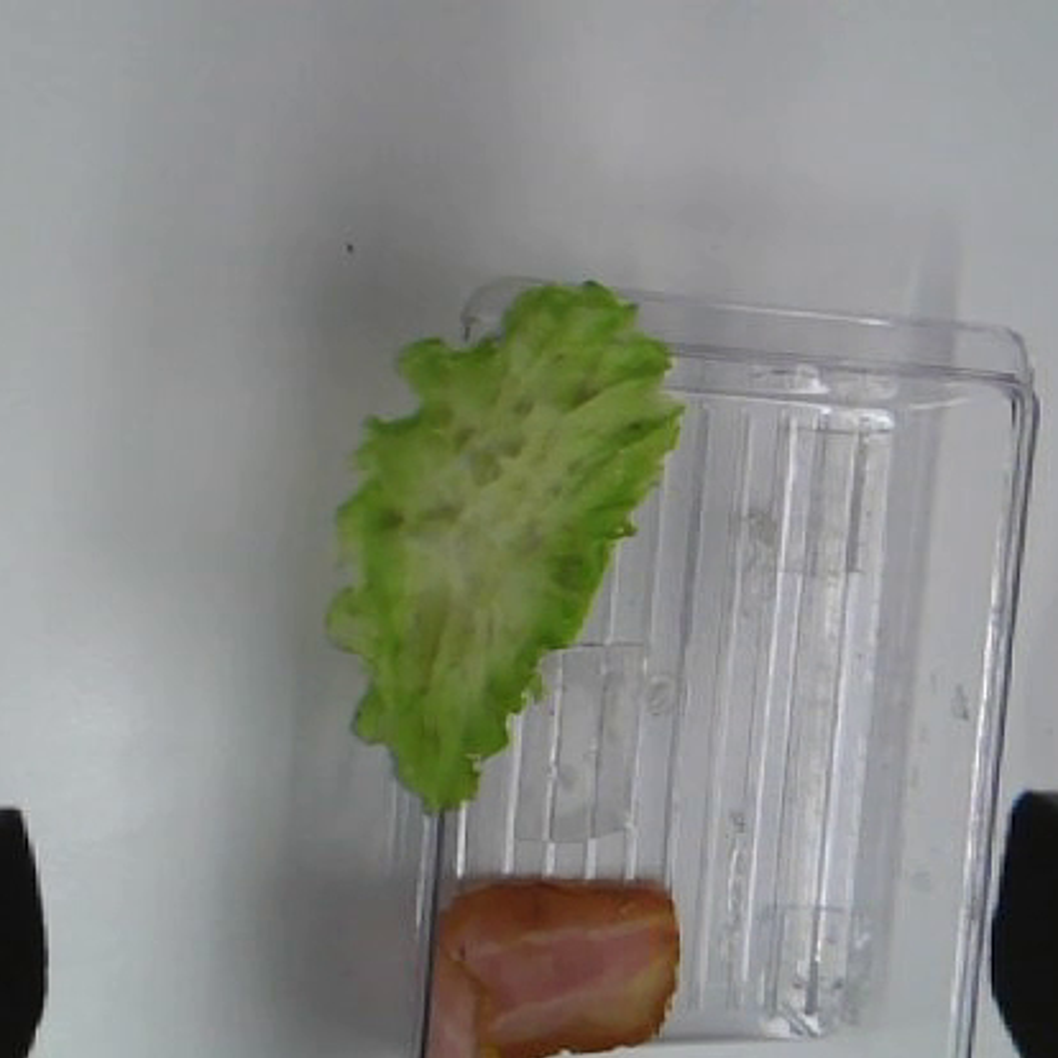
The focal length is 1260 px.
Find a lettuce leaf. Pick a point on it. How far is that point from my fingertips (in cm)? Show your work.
Where the fingertips would meet: pixel (516, 888), depth ≈ 12.1 cm
Lettuce leaf: pixel (494, 522), depth ≈ 26.4 cm
Ahead = object depth − fingertip depth = 26.4 − 12.1 = 14.3 cm
Right of the fingertips ≈ -0.5 cm
Down from the fingertips ≈ -3.9 cm
Straight-line distance = √(ahead² + right² + down²) = √(14.3² + (-0.5)² + (-3.9)²) = 14.8 cm
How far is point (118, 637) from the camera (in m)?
0.295
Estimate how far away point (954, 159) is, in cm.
33.4
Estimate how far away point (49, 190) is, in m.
0.284
